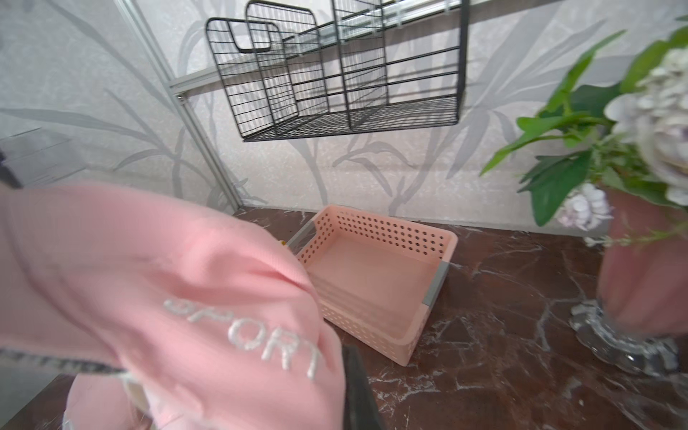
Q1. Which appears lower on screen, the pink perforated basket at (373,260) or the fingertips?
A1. In the camera image, the fingertips appear lower than the pink perforated basket at (373,260).

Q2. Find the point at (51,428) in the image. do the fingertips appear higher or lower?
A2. In the image, the fingertips appear higher than the point at (51,428).

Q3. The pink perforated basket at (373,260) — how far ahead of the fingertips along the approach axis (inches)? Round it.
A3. Approx. 14 in.

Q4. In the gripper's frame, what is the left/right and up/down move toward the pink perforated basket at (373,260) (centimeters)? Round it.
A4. It's 8 cm right and 22 cm down.

